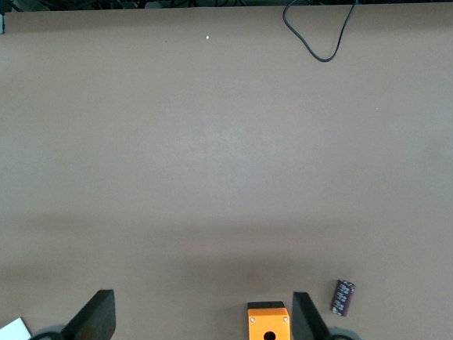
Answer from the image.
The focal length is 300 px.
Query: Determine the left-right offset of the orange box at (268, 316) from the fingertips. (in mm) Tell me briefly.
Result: Roughly 89 mm to the right for the orange box.
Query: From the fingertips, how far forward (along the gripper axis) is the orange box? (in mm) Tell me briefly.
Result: Roughly 351 mm.
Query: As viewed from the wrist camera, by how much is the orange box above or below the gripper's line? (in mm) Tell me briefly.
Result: Shift 209 mm down to line up.
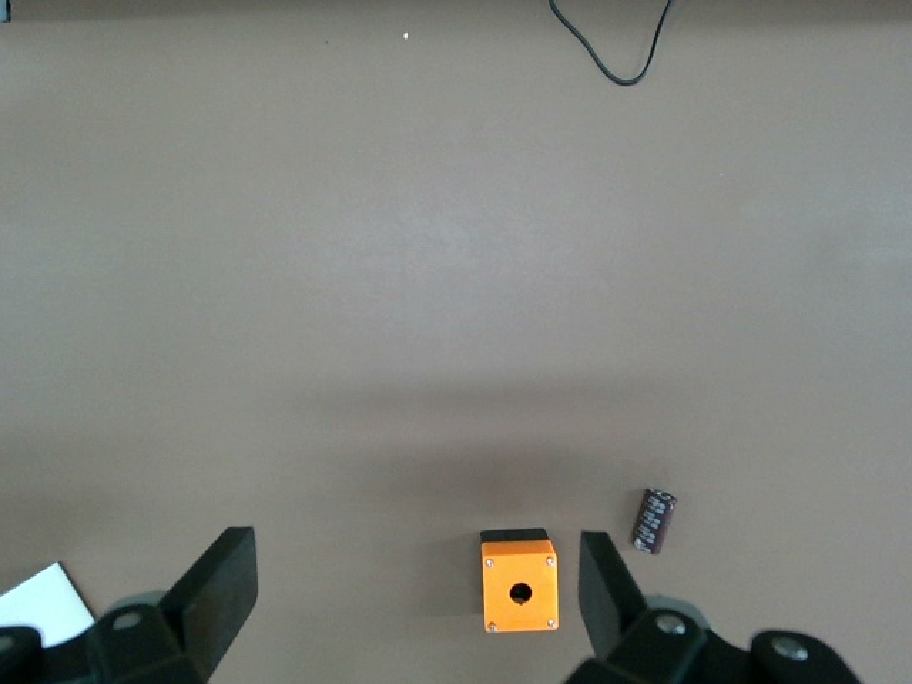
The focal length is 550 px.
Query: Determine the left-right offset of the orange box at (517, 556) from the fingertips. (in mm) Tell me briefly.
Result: Roughly 71 mm to the right for the orange box.
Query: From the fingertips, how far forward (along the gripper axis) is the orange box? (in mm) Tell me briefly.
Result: Roughly 352 mm.
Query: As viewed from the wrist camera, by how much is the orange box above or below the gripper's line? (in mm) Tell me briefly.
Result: Shift 189 mm down to line up.
